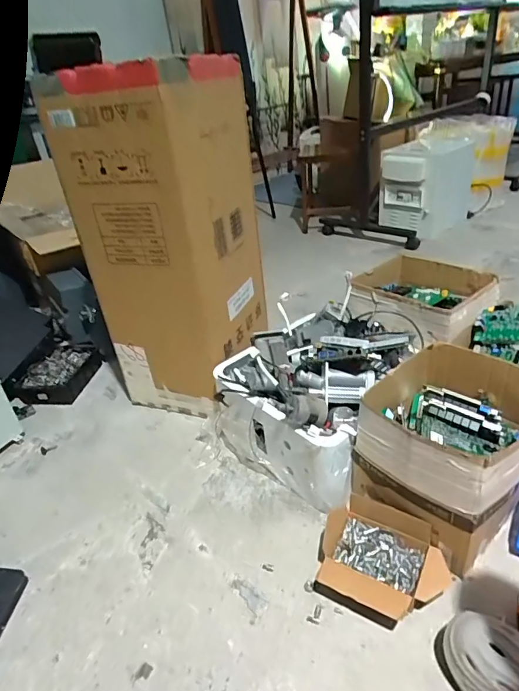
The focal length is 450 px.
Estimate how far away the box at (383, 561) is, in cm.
81.9
